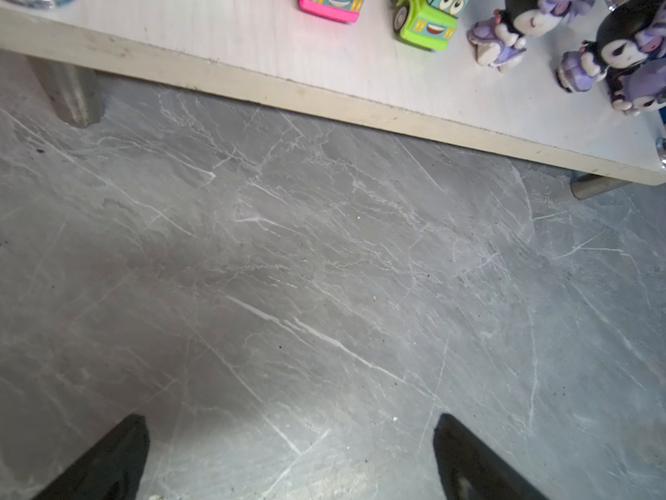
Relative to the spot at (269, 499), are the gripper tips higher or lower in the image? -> The gripper tips are higher in the image.
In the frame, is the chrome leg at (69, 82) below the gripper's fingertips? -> No.
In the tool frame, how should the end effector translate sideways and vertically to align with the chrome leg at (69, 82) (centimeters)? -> The gripper should go 9.4 cm left and 9.4 cm up.
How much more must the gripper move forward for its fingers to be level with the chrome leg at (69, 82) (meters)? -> The chrome leg at (69, 82) is 0.082 m ahead.
